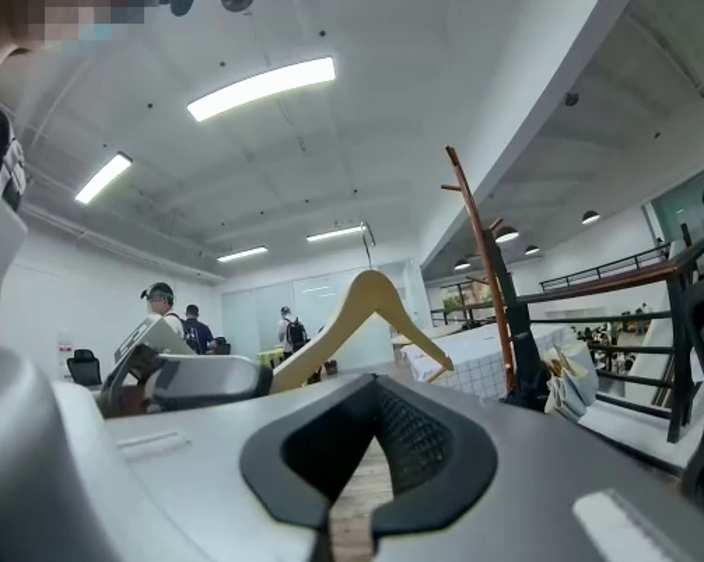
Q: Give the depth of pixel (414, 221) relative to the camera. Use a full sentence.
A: Pixel (414, 221) has a depth from the camera of 497.0cm.
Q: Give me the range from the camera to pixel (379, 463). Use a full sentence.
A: Looking through the camera, pixel (379, 463) is about 132.1cm away.
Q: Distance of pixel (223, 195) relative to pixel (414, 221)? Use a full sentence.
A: The 3D distance between pixel (414, 221) and pixel (223, 195) comes to 423.9cm.
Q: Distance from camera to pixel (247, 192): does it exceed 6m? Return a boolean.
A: False
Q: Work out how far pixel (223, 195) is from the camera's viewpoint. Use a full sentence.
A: Pixel (223, 195) appears at a camera distance of 354.3cm.
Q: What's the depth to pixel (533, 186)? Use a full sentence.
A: In this image, the depth of pixel (533, 186) is roughly 360.3cm.
